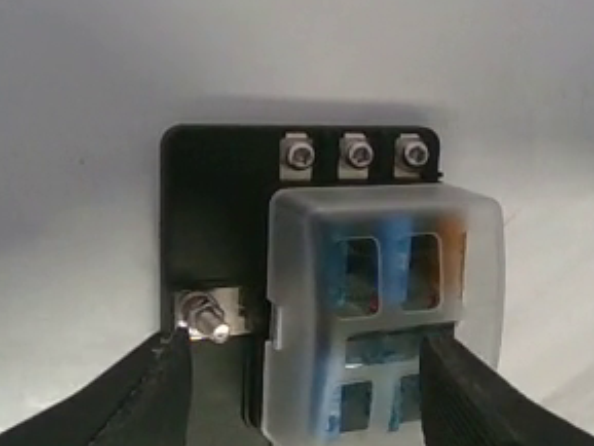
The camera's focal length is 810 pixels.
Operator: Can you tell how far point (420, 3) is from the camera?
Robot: Approximately 202 millimeters.
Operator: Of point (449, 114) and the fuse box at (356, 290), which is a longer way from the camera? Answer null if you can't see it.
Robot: Point (449, 114).
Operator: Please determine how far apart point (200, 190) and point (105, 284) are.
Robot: Approximately 31 millimeters.
